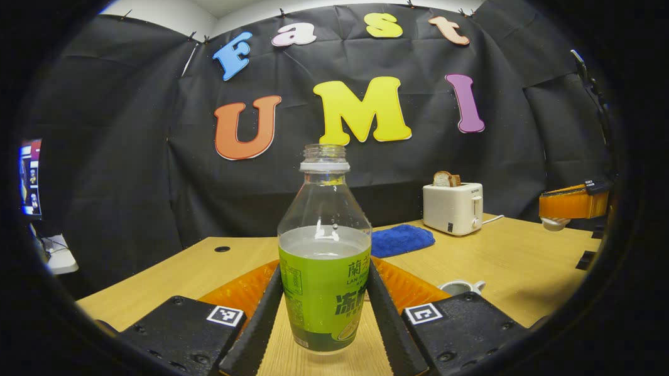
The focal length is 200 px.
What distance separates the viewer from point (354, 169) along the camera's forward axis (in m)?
0.638

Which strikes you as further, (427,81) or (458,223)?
(427,81)

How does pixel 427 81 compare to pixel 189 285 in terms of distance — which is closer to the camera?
pixel 189 285

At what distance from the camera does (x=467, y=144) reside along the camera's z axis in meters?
0.632

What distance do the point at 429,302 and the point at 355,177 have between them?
57.2cm

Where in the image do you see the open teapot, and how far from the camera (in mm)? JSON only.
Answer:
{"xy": [460, 287], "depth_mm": 196}

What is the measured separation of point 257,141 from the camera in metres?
0.656

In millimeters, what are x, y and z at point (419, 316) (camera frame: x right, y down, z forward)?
(37, 62, 62)

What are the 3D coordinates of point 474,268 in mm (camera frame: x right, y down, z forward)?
(275, 182, 287)

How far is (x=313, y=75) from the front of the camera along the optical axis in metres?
0.646

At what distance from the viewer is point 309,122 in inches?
25.49

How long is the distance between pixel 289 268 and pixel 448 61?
0.996 meters

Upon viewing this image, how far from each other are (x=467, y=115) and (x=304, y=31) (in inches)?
33.39

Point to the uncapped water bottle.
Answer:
[324,262]

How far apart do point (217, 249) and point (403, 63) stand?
1.021 metres

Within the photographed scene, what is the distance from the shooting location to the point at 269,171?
2.135 feet

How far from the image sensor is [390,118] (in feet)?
2.059

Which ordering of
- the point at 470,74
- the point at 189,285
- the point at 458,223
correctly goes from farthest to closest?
the point at 470,74 > the point at 458,223 > the point at 189,285

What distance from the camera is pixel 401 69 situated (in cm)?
62.2
